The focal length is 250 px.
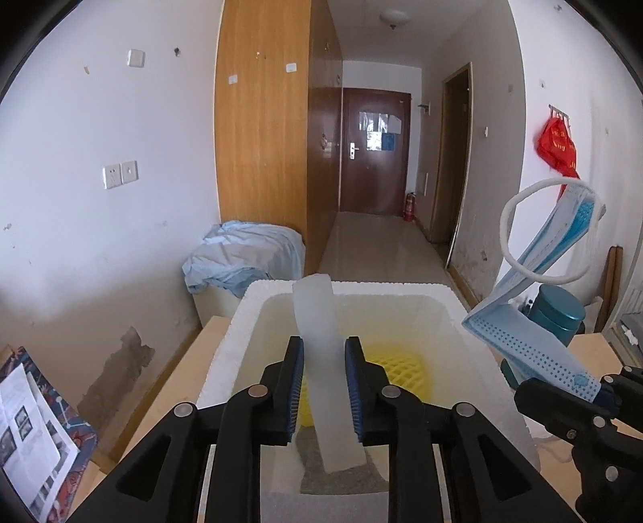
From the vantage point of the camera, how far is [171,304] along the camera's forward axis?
1079mm

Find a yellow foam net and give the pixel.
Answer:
(402, 369)

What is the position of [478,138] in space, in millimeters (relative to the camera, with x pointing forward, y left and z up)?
(1437, -1231, 1124)

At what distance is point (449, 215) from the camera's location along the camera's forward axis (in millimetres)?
2508

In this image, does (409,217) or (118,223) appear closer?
(118,223)

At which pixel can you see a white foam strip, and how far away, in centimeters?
(314,305), 13.0 centimeters

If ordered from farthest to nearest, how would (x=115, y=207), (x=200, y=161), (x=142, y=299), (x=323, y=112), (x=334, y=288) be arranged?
(x=323, y=112) → (x=200, y=161) → (x=142, y=299) → (x=115, y=207) → (x=334, y=288)

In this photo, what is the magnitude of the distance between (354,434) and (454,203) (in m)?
2.890

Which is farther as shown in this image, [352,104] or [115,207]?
[352,104]

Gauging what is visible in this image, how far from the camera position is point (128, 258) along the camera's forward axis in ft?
2.530

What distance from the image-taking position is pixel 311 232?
5.321ft

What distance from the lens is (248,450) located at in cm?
5.2

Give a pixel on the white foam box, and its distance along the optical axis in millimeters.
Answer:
(361, 287), 206 millimeters

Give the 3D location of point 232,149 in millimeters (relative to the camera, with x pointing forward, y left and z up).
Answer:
(1268, 545, 781)

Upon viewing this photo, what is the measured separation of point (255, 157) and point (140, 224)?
0.768 m

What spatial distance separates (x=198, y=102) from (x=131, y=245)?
33.93 inches

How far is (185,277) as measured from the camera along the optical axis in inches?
44.15

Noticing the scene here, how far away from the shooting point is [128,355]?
2.534ft

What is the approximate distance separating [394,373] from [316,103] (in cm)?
165.9

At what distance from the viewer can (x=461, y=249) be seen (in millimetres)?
1895
